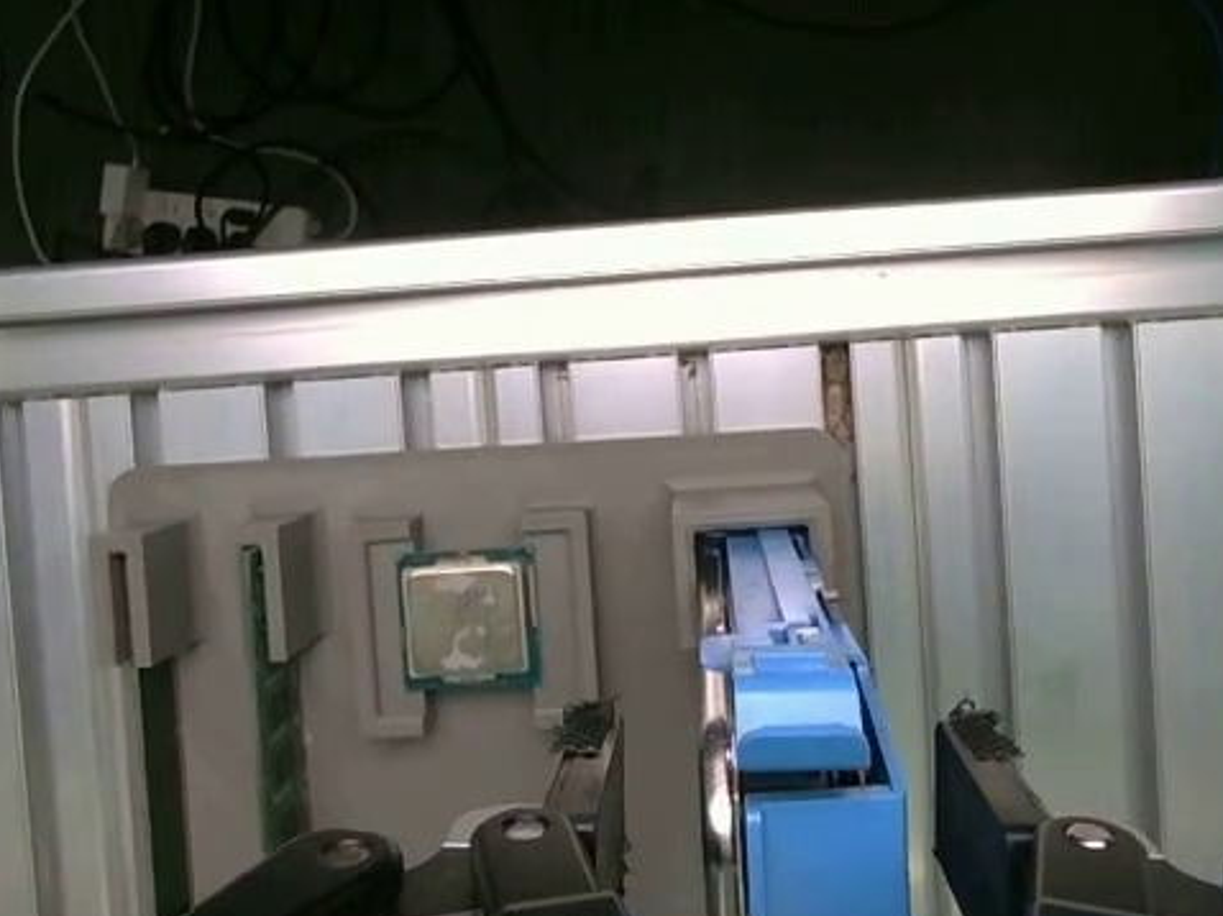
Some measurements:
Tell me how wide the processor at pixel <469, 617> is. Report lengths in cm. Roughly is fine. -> ~4 cm.
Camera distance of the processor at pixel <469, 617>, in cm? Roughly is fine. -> ~27 cm.
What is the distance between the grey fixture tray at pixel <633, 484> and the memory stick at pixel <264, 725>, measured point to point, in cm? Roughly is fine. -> ~11 cm.
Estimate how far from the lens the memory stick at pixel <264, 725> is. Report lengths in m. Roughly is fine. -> ~0.26 m.
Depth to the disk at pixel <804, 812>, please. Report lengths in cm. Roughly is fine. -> ~13 cm.
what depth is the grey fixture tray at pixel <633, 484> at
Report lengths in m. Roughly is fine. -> ~0.28 m.
